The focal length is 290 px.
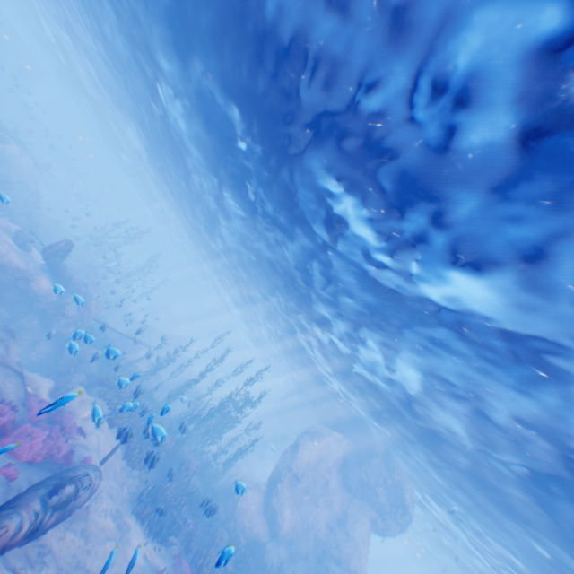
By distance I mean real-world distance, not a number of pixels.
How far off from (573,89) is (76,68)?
44.9m

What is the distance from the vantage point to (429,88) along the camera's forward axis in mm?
5828

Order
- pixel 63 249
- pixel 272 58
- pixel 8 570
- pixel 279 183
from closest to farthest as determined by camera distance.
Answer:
pixel 8 570 < pixel 272 58 < pixel 279 183 < pixel 63 249

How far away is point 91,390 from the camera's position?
51.8 feet

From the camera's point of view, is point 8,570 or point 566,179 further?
point 8,570

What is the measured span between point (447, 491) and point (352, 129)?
2247 centimetres

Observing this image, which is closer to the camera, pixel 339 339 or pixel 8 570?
pixel 8 570

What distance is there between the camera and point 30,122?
4512 centimetres

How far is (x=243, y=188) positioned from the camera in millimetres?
15852

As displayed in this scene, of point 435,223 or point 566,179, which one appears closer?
point 566,179

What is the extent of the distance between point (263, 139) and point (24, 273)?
17.4m

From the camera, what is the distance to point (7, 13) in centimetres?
5162

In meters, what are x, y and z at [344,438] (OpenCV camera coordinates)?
(4.95, 12.94, 24.58)

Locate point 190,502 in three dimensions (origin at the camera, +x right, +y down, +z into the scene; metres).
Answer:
(-5.09, 11.40, 15.16)

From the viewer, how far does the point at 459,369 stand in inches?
406

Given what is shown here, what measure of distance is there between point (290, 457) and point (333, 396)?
8.01 m

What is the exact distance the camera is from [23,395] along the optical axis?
34.3 feet

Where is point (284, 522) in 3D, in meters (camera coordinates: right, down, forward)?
(-0.15, 15.88, 19.36)

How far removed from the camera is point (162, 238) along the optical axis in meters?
70.8

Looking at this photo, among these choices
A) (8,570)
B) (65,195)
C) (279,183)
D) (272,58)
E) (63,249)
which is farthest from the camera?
(65,195)

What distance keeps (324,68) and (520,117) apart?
481cm

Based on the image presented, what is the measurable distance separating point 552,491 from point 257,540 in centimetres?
1580

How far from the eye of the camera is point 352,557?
19328mm
